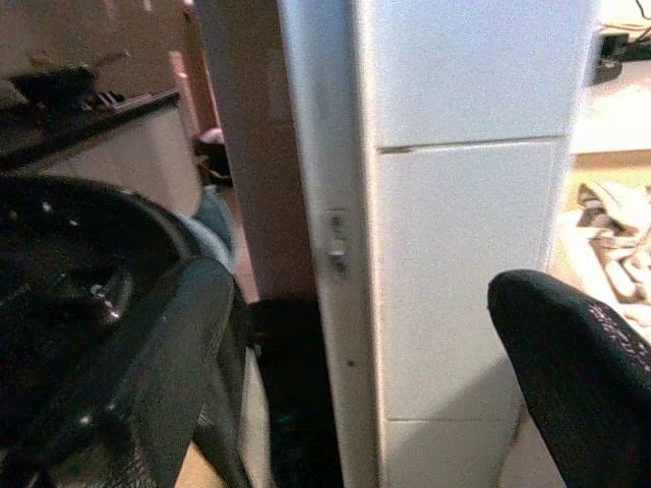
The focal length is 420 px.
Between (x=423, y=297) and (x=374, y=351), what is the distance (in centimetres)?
6.8

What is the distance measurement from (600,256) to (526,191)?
0.175m

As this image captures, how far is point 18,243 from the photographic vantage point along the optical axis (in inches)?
8.29

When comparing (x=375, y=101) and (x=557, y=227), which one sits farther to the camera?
(x=557, y=227)

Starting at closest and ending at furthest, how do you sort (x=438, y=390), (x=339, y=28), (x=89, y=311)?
(x=89, y=311), (x=339, y=28), (x=438, y=390)

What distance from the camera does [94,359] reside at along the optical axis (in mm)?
63

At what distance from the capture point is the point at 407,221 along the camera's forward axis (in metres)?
0.308

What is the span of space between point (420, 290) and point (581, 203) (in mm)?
288

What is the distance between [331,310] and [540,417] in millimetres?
264

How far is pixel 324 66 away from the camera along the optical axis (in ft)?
0.817

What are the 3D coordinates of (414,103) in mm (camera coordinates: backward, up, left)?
(-265, 91, -54)

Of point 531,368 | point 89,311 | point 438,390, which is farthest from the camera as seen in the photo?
point 438,390

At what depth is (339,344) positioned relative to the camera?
0.362m

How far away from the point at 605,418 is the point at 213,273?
3.08 inches

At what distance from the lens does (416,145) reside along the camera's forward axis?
0.918 ft

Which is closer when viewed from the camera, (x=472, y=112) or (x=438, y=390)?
(x=472, y=112)

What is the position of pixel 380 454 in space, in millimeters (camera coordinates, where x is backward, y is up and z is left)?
(-446, -230, -55)

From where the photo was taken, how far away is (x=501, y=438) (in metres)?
0.427

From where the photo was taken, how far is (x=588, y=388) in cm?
6.7

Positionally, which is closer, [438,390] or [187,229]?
[187,229]

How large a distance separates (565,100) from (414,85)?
9.8 cm

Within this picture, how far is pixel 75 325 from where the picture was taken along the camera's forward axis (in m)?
0.193

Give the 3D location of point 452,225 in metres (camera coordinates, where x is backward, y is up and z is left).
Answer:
(-0.310, 0.014, -0.092)
